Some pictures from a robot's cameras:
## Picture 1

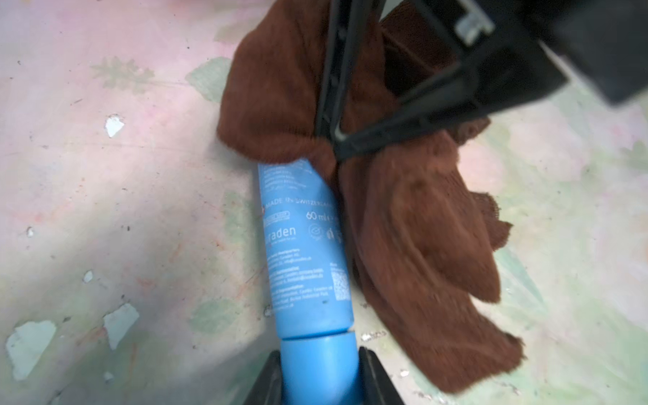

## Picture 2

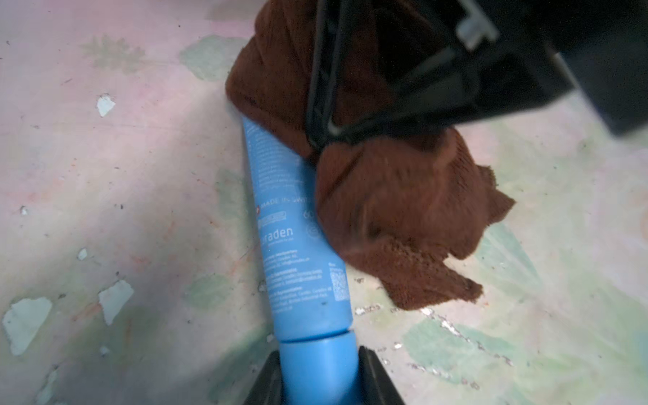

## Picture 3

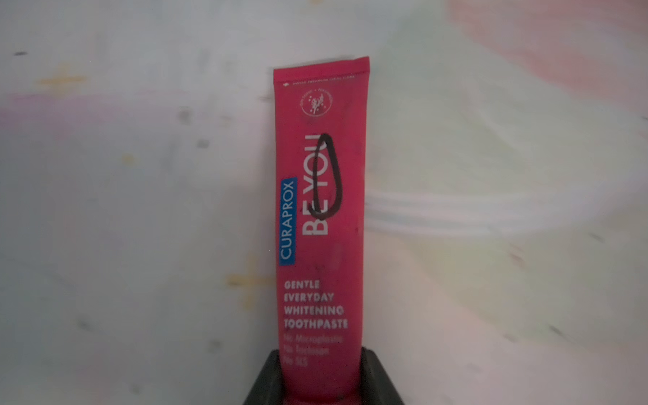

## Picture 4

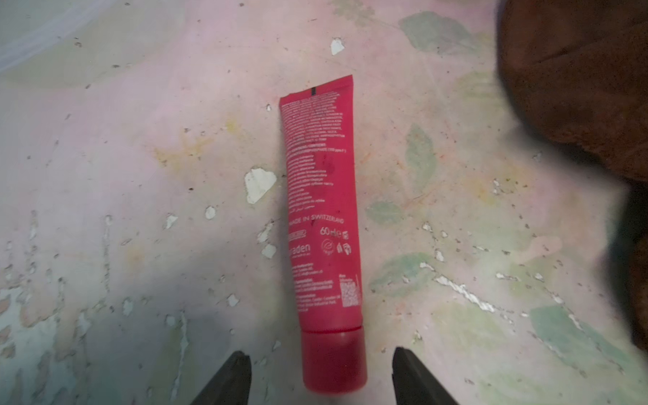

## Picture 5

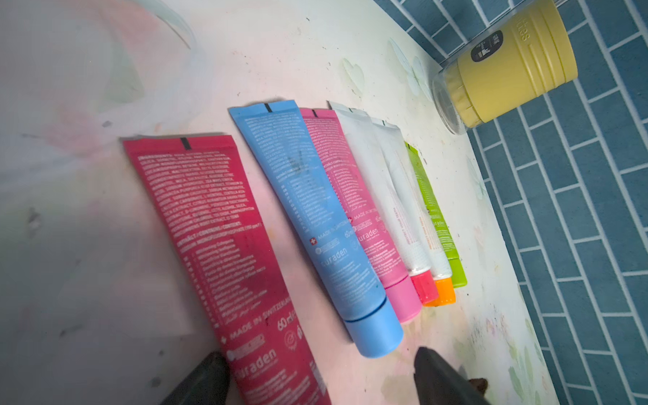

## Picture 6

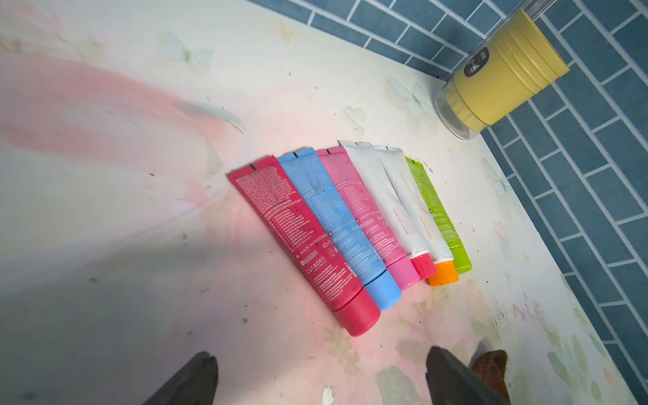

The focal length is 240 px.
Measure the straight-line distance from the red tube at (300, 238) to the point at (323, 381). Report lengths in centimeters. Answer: 9.2 centimetres
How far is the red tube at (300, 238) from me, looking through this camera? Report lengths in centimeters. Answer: 18.2 centimetres
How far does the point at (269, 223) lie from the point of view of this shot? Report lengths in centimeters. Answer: 18.3 centimetres
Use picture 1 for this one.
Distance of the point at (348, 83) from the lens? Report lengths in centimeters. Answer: 8.6 centimetres
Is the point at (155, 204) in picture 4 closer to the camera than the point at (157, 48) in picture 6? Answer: Yes
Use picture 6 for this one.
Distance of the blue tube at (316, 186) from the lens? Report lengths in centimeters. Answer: 21.6 centimetres
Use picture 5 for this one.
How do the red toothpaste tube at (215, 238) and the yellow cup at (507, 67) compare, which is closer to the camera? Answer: The red toothpaste tube
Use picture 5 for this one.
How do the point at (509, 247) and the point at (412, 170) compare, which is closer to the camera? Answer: The point at (412, 170)
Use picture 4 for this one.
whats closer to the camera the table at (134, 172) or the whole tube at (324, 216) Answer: The whole tube
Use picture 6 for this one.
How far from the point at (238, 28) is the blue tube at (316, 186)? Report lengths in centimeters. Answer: 19.9 centimetres
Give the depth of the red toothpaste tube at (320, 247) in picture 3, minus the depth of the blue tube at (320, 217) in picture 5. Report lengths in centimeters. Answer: -5.0 centimetres
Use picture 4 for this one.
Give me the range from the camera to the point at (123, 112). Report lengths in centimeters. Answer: 15.0 centimetres
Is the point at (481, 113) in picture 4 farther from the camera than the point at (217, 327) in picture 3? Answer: Yes
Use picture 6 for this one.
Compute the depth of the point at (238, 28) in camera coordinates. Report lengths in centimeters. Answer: 27.6 centimetres
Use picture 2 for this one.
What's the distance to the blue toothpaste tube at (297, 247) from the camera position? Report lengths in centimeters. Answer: 8.5 centimetres
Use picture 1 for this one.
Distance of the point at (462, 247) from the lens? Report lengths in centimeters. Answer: 8.0 centimetres
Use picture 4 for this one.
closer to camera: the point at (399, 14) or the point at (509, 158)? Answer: The point at (509, 158)
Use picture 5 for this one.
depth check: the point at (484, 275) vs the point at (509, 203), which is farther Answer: The point at (509, 203)
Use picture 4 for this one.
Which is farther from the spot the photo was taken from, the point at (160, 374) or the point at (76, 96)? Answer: The point at (76, 96)
